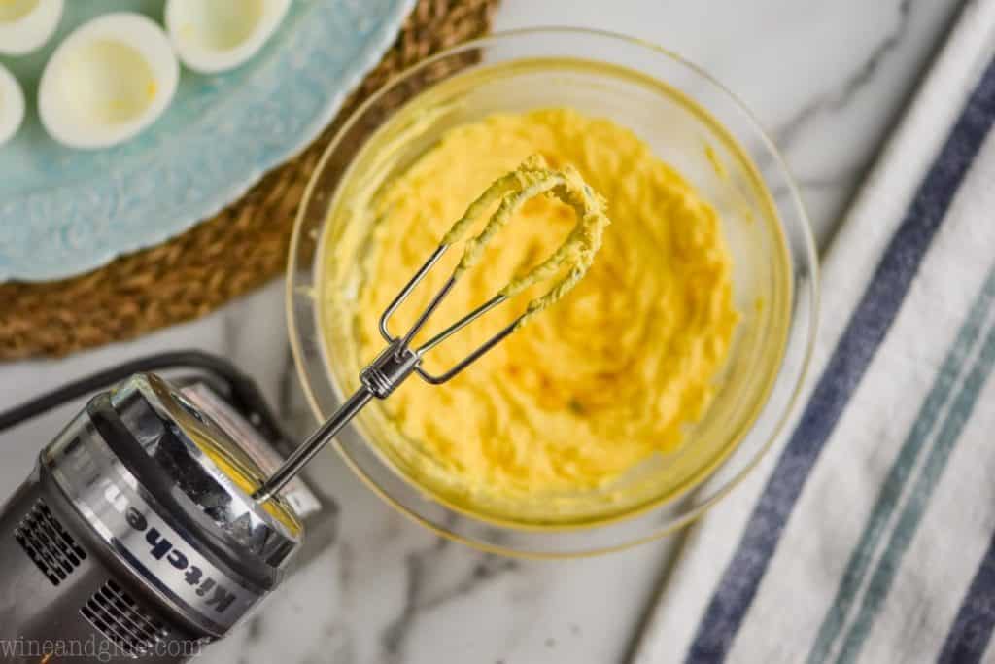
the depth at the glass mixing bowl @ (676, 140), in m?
about 0.649 meters
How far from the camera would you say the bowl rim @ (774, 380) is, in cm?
about 62.7 centimeters
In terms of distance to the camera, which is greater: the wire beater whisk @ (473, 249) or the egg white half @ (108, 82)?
the egg white half
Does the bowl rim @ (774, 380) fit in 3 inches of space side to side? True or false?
false
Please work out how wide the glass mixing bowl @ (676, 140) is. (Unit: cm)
about 19.9 centimeters
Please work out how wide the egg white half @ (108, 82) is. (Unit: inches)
about 1.8 inches
